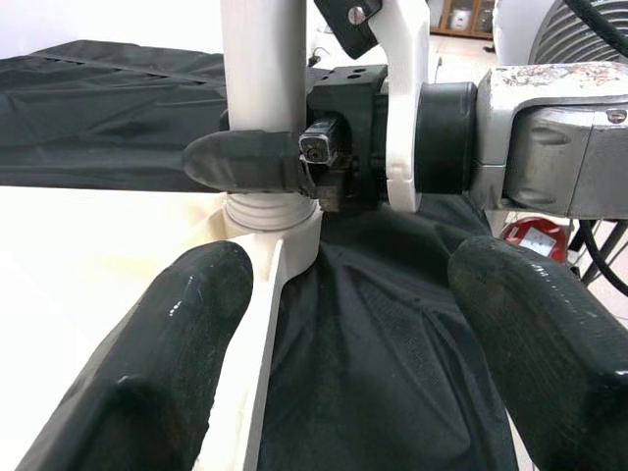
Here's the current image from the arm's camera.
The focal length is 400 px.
Seen from the camera, the spot at pixel 137,171 lies at a depth of 12 inches.
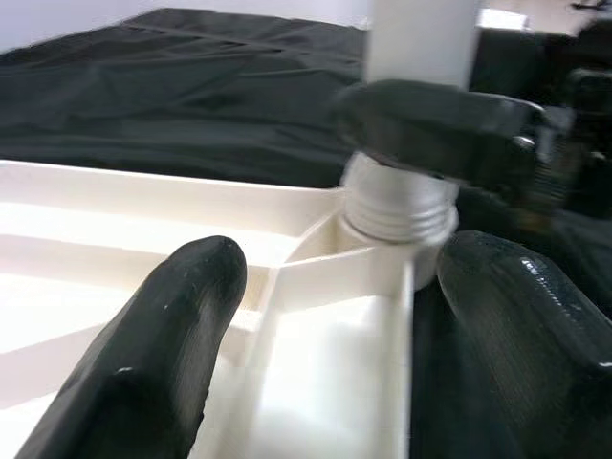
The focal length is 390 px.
Seen from the camera, the spot at pixel 534,165 lies at a depth of 4 inches.
